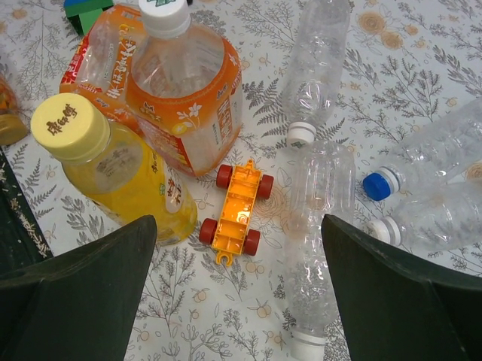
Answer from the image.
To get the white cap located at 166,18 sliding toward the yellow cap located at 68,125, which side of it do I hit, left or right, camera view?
right
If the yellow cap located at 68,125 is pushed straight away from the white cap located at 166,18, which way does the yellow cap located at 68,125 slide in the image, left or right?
left
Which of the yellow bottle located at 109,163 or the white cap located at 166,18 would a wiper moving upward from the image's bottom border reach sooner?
the yellow bottle
